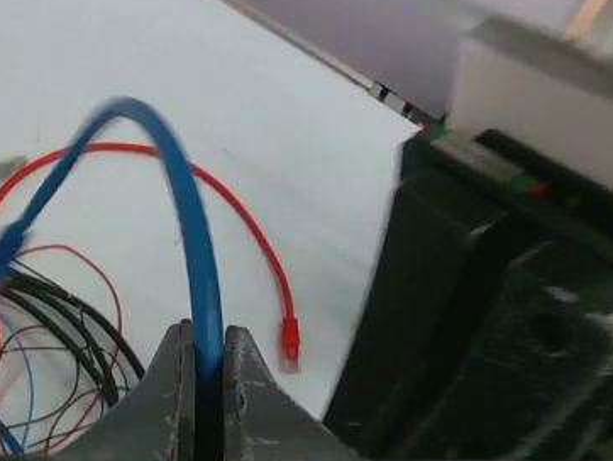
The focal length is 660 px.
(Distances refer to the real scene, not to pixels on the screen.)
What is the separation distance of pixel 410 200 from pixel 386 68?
62.3 cm

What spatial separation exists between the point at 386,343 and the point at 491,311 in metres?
0.027

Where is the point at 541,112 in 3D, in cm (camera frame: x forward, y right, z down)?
(13.9, 4.6, -2.3)

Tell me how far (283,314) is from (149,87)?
23.2 cm

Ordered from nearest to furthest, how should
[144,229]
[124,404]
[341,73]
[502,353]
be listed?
[124,404] → [502,353] → [144,229] → [341,73]

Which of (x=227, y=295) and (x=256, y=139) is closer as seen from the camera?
(x=227, y=295)

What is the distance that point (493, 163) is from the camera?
0.471ft

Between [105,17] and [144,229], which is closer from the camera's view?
[144,229]

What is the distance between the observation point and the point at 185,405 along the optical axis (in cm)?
9.5

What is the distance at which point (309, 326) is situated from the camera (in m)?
0.512

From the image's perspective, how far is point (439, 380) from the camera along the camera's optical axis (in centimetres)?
14.6

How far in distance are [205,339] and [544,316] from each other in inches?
2.43

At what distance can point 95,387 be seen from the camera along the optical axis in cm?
41.6

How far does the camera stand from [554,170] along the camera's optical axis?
5.55 inches

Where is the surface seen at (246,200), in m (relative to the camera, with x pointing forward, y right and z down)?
(0.551, -0.051, -0.024)

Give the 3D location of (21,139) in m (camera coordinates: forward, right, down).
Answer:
(0.492, -0.221, -0.071)

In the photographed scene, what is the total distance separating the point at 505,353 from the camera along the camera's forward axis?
0.132 m

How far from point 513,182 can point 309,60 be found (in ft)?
1.840

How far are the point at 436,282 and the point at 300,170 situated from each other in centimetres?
45.9

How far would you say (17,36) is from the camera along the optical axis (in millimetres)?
542

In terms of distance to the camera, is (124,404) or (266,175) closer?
(124,404)

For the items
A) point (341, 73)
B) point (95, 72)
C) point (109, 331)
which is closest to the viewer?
point (109, 331)

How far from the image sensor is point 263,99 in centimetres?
62.0
